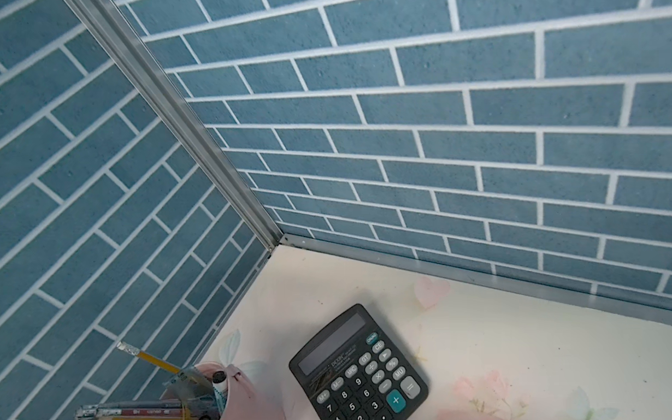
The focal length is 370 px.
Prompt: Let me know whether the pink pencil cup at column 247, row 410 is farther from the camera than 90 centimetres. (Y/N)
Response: N

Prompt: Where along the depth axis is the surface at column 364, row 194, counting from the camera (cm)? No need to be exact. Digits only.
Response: 52

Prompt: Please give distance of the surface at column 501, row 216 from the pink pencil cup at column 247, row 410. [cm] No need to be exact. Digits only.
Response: 35

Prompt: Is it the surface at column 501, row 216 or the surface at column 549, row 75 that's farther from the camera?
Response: surface at column 501, row 216

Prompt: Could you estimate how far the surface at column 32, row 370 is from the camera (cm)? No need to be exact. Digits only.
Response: 49

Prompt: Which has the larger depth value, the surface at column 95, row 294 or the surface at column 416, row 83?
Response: surface at column 95, row 294

